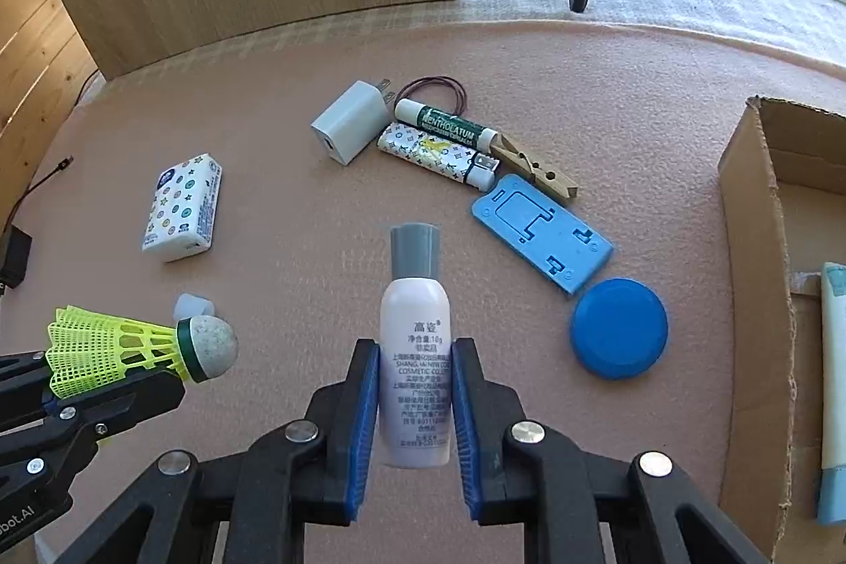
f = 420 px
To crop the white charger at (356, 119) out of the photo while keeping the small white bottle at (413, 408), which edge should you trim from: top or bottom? top
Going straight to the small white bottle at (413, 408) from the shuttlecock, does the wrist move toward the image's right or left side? right
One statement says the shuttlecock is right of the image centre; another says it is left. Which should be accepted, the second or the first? the second
